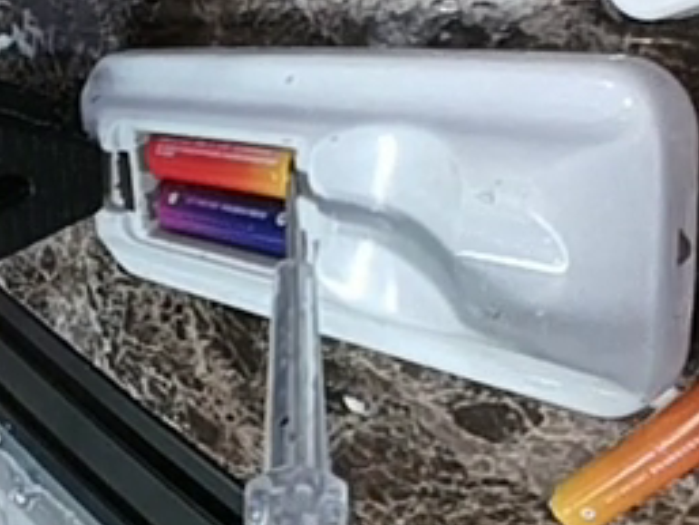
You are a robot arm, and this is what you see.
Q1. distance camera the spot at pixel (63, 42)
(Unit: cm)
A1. 21.9 cm

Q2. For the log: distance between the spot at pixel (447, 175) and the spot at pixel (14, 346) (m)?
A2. 0.198 m

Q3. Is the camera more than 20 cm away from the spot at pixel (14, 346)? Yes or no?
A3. yes

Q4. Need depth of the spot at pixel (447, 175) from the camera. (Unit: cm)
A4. 13.0 cm

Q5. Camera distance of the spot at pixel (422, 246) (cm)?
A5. 13.7 cm

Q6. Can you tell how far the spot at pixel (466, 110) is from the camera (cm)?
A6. 12.3 cm

